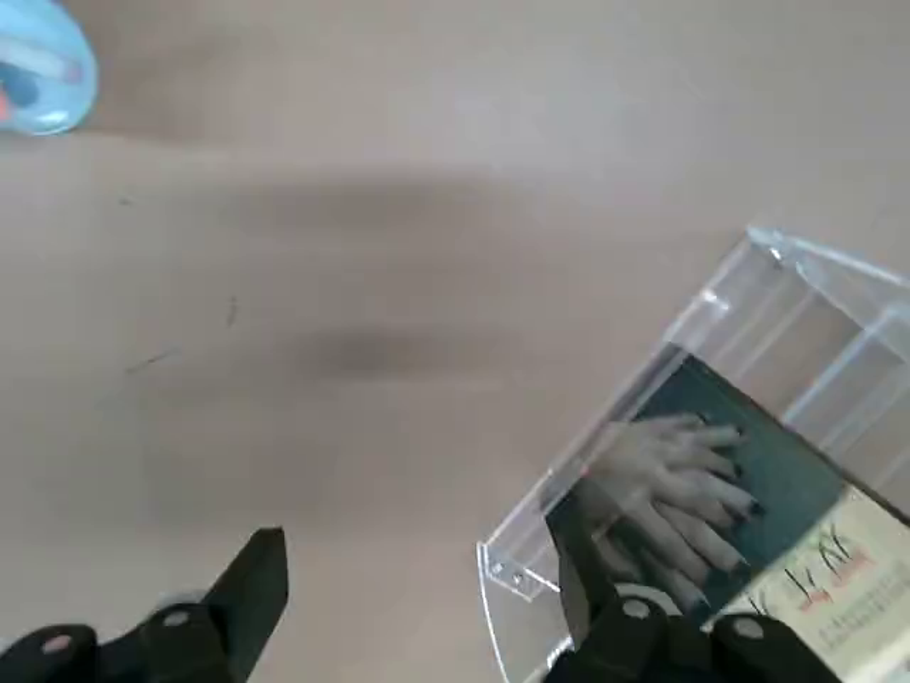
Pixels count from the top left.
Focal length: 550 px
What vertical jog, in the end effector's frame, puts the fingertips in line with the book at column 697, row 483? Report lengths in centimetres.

down 4.4

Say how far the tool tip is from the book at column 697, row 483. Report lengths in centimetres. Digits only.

21.9

